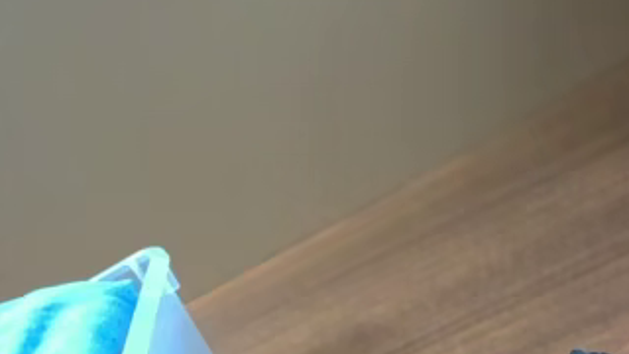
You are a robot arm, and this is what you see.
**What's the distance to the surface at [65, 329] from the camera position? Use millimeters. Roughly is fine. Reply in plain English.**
The surface at [65, 329] lies at roughly 398 mm from the camera.

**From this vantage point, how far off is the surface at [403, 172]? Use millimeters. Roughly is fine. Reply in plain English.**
The range from the camera to the surface at [403, 172] is 640 mm.

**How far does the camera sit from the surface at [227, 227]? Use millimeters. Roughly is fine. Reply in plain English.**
The distance between the lens and the surface at [227, 227] is 645 mm.

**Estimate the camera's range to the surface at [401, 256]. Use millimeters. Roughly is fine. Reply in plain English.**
The distance from the camera to the surface at [401, 256] is 540 mm.

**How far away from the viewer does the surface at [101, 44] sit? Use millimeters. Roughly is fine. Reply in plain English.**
Judging by eye, the surface at [101, 44] is 556 mm from the camera.

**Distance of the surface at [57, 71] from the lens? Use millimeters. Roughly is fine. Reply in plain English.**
The distance from the camera to the surface at [57, 71] is 561 mm.

